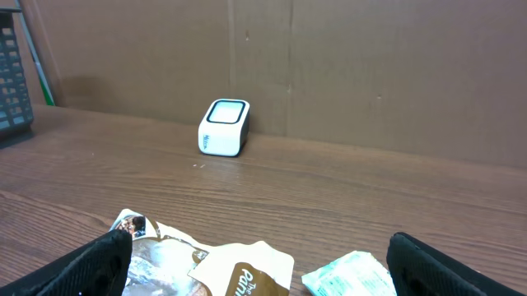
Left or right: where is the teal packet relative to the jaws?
right
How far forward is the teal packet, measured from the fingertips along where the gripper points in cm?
approximately 11.4 centimetres
